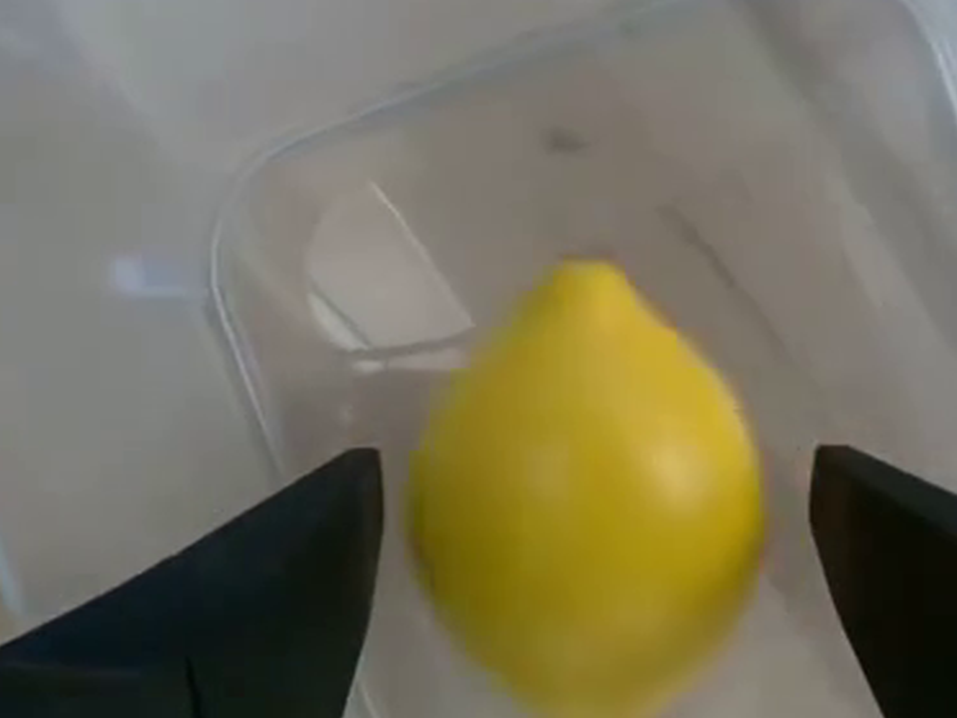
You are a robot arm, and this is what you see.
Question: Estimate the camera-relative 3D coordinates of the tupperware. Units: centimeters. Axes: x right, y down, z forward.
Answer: (5.0, -2.0, 13.0)

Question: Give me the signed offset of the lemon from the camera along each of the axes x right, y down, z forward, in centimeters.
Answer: (0.8, 1.9, 10.0)

